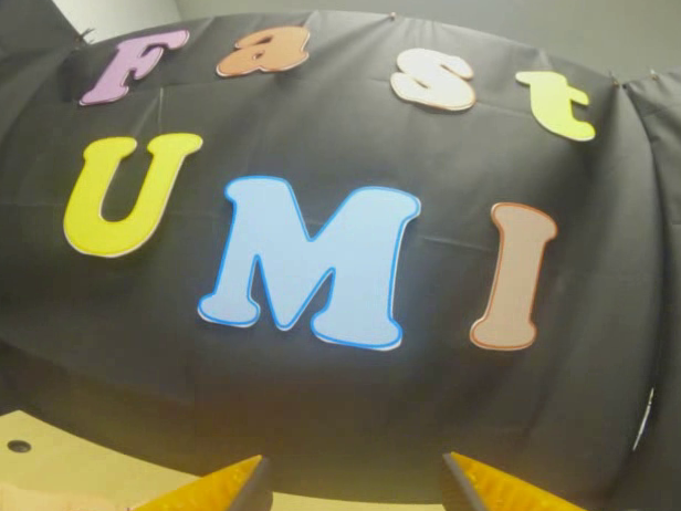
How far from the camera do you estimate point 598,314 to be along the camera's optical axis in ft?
1.88

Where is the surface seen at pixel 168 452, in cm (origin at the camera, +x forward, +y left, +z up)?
(50.3, 33.1, -39.7)

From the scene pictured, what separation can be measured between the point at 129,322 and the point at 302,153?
1.578ft

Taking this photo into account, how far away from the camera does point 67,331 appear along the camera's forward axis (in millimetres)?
534

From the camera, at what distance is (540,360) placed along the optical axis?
1.875 ft

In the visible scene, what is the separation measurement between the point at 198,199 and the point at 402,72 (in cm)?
57.3

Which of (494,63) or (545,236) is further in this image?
(494,63)

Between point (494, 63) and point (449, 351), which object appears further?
point (494, 63)

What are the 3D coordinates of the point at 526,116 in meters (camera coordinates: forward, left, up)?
(0.691, -0.422, 0.392)

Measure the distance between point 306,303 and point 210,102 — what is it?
1.882 feet

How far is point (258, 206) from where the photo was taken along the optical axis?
620mm

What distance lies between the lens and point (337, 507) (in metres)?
0.48

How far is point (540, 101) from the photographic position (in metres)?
0.71

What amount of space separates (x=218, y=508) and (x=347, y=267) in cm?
50.5

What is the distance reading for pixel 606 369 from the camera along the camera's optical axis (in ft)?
1.78

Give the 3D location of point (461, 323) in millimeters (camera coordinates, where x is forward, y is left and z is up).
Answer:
(571, -208, -128)

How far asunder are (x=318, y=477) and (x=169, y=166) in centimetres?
74.0

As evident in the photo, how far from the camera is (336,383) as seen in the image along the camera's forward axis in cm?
54.4

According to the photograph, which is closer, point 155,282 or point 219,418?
point 219,418

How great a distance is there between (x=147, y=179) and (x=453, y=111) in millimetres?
655

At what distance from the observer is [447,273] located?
585 mm
